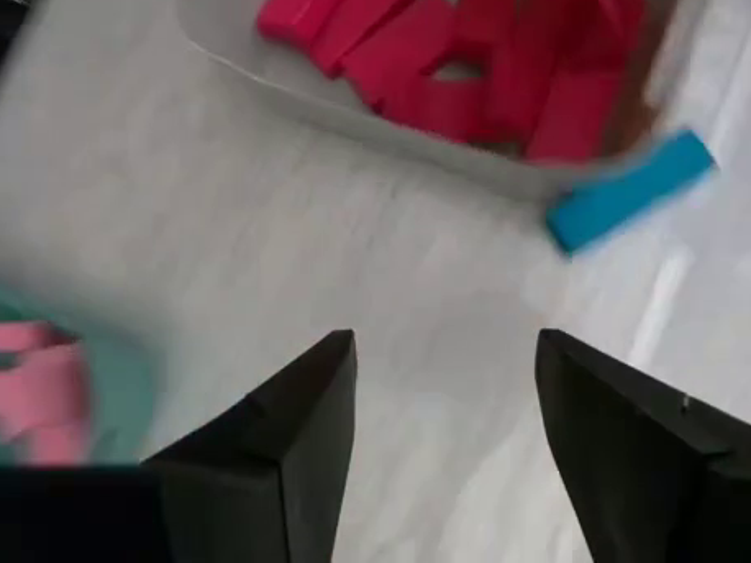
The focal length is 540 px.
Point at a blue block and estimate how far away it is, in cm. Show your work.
Pixel: (633, 189)
Opposite edges: (553, 234), (704, 147)
Apparent size = sqrt((704 - 553)**2 + (234 - 147)**2) = 174 px
Actual size ~ 7.6 cm
Distance = focal length * actual size / apparent size = 540 * 7.6 / 174 = 23.6 cm
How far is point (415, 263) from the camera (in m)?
0.271
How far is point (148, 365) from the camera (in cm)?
29.5
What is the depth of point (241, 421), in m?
0.070
